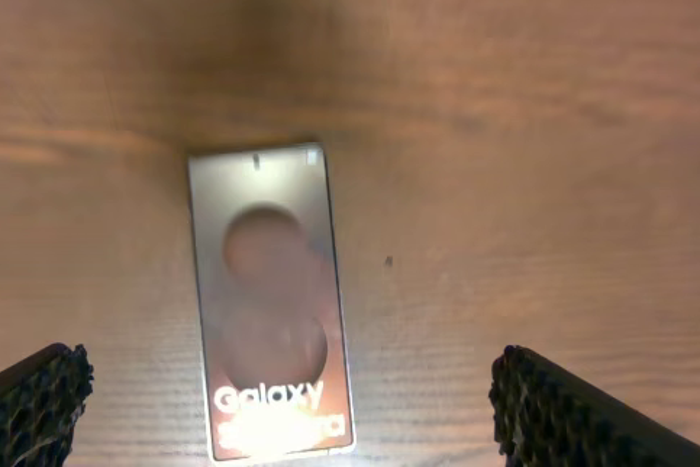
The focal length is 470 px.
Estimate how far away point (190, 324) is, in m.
0.258
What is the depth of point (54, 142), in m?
0.258
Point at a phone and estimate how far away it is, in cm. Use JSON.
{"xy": [277, 373], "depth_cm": 25.2}
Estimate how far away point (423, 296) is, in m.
0.268
